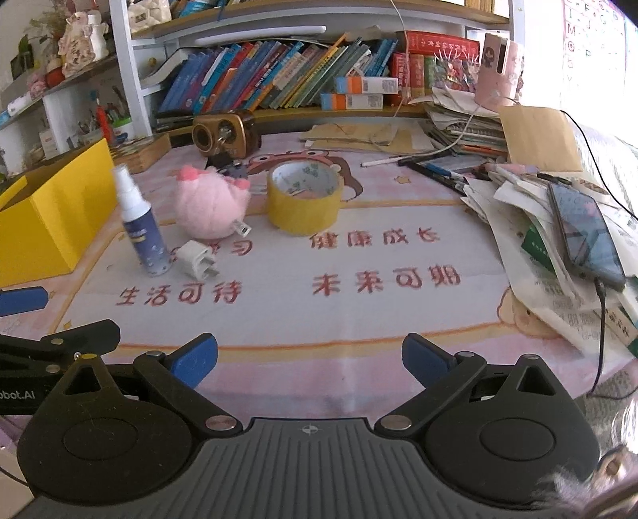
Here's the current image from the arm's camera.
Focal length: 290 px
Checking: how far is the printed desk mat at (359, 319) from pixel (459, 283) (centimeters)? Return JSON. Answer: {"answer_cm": 10}
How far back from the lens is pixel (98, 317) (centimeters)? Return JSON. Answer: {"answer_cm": 24}
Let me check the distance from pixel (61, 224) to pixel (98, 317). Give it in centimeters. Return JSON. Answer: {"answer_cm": 15}
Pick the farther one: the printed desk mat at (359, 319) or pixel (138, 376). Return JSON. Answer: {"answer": "printed desk mat at (359, 319)"}
